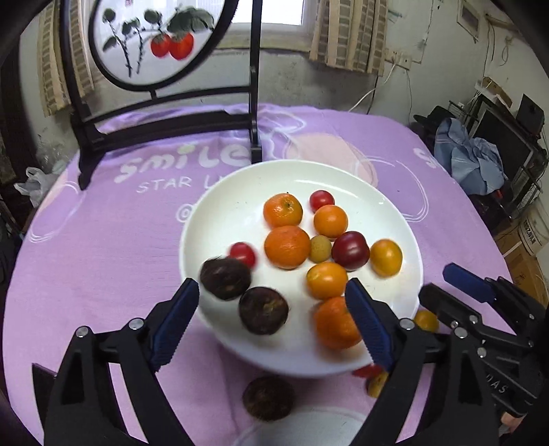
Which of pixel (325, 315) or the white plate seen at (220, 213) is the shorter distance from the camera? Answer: Pixel (325, 315).
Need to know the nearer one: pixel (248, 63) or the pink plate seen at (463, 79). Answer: I can't find the pink plate in this picture.
